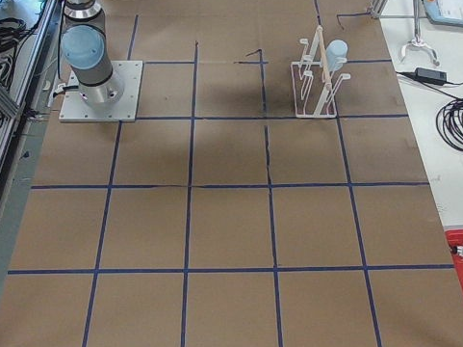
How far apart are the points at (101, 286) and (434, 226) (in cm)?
92.2
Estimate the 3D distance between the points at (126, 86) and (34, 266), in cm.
60.9
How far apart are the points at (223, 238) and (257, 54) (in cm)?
68.0
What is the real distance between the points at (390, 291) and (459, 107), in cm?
73.8
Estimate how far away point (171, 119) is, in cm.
118.2
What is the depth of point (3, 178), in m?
1.939
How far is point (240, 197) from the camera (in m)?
1.045
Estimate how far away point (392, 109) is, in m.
1.187
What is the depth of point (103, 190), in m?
1.060
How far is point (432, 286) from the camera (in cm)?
91.8
